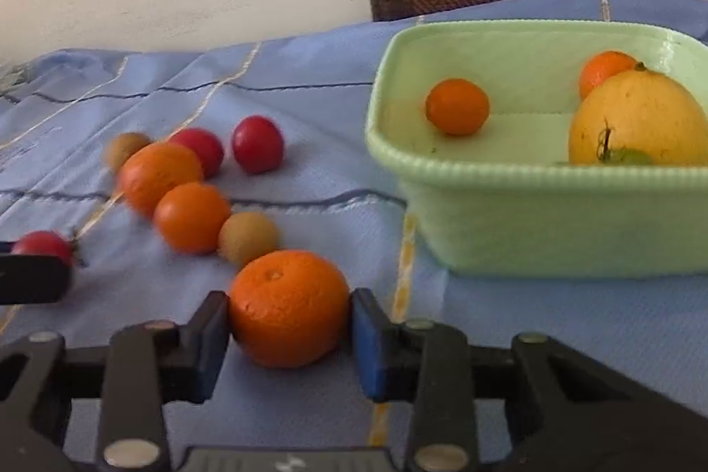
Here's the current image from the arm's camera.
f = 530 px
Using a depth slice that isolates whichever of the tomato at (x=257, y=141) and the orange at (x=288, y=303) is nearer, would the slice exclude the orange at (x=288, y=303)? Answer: No
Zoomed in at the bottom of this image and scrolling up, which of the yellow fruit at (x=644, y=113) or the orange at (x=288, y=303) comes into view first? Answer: The orange
